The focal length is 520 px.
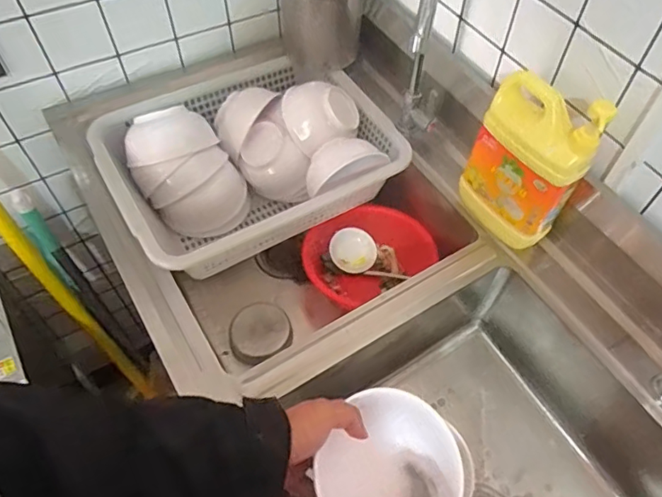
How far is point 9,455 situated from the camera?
366mm

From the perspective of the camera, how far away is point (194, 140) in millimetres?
832

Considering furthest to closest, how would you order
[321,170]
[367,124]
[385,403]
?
[367,124] > [321,170] > [385,403]

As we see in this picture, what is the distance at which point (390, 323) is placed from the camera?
68.5 cm

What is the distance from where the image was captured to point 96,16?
85.9cm

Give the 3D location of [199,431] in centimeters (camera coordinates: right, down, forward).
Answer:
(-10.5, 14.8, 43.8)

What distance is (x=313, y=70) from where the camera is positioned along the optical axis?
3.241 ft

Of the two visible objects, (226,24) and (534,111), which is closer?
(534,111)

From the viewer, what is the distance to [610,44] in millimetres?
624

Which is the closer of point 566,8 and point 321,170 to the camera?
point 566,8

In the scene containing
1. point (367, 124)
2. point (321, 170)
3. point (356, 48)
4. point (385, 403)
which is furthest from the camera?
point (356, 48)

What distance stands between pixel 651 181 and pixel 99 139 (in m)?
0.823

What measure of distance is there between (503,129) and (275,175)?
15.93 inches

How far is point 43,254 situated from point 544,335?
3.117 ft

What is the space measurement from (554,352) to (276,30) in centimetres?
77.9

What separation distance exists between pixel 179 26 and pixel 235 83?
0.129 meters

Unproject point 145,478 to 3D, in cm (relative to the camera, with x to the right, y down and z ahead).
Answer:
(-14.2, 17.8, 42.2)

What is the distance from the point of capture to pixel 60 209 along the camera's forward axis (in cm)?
110.1

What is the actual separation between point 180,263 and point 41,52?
1.404 ft

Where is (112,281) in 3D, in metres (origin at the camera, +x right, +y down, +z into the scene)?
(-0.528, 0.079, 1.328)

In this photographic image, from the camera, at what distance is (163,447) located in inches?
16.64

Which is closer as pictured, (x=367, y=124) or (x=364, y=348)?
(x=364, y=348)

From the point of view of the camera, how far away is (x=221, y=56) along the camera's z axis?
101.6cm
